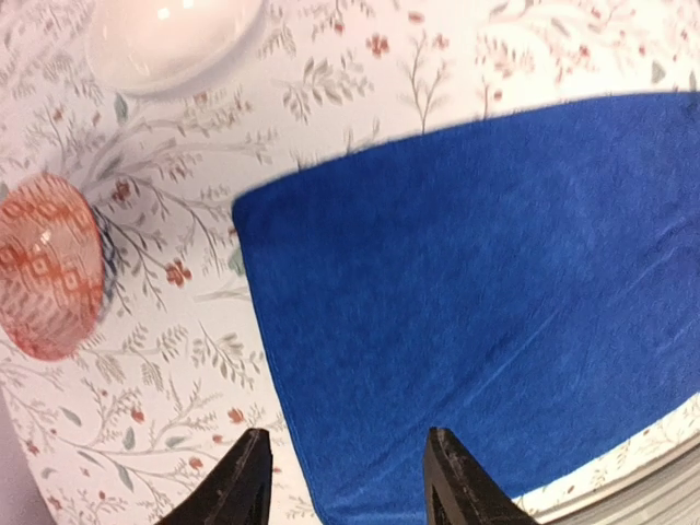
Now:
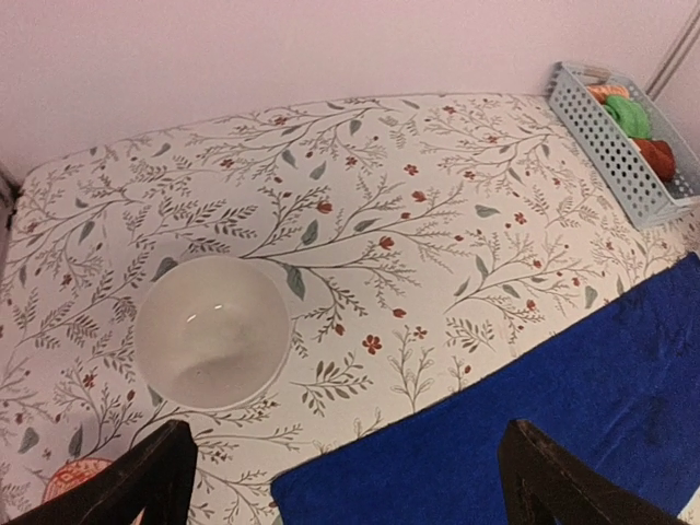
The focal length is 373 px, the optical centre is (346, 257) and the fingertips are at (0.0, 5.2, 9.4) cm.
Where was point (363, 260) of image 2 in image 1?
out of view
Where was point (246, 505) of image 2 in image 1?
[202, 231]
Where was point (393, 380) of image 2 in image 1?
[400, 87]
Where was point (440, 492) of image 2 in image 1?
[446, 242]
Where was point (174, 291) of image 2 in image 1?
out of view
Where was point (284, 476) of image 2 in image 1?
[249, 194]
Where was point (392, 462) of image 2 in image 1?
[387, 188]
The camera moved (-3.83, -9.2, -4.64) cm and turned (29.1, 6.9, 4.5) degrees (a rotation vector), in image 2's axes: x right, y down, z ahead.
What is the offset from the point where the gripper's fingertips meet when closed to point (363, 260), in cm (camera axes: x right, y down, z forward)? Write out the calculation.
Same point in image 1: out of view, so can't triangulate
Depth by eye ≈ 35.9 cm
Right of the camera = (x - centre x) · depth / focal length = (363 - 346) · 35.9 / 373 = 1.6 cm
Down from the camera = (y - centre y) · depth / focal length = (260 - 257) · 35.9 / 373 = 0.3 cm
From the fingertips = (right, down, depth) - fingertips = (1.6, 0.3, 35.9) - (0.0, 5.2, 9.4) = (1.6, -4.9, 26.5) cm
Would closing now pinch that exact spot? no
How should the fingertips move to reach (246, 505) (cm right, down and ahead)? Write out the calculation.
Same point in image 1: (202, 231)
Lens distortion: too large to triangulate
Depth by eye ≈ 24.2 cm
Right of the camera ≈ -7.9 cm
Down from the camera ≈ 19.5 cm
From the fingertips = (right, down, depth) - fingertips = (-7.9, 19.5, 24.2) - (0.0, 5.2, 9.4) = (-7.9, 14.3, 14.8) cm
Would closing now pinch that exact spot? no
